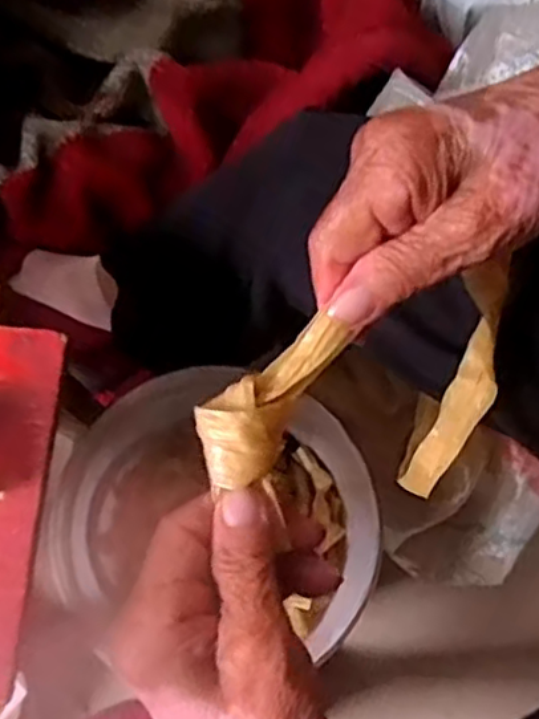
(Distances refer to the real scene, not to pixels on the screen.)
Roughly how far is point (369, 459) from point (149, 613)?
17.92 inches

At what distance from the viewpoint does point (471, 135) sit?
0.26 meters

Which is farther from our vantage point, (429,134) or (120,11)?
(120,11)

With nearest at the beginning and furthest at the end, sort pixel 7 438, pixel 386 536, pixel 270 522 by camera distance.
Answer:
pixel 270 522 → pixel 7 438 → pixel 386 536

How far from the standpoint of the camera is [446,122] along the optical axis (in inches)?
10.32

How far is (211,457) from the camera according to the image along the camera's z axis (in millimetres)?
277

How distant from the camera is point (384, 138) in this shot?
10.25 inches

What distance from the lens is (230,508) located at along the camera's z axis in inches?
10.79

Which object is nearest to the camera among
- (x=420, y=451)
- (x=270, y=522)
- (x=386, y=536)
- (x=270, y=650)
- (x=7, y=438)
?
(x=270, y=650)

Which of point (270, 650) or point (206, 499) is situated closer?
point (270, 650)

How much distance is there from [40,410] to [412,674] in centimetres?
52.9

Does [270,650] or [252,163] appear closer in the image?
[270,650]

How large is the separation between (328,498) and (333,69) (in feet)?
1.17

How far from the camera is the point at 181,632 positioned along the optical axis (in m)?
0.25

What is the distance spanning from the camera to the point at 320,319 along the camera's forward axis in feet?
0.95

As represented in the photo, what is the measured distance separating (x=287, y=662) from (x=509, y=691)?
1.901ft

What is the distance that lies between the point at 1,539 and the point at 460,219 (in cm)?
24.1

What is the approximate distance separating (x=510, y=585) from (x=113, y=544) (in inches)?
14.97

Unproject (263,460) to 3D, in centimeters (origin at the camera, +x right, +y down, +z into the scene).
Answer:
(-0.2, 3.5, 27.8)

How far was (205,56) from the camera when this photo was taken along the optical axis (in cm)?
77.6

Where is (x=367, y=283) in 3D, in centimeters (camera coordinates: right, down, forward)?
(3.3, -2.6, 27.9)

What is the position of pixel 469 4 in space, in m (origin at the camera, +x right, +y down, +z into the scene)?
(0.185, -0.328, 0.767)

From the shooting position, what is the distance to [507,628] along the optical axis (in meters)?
0.77
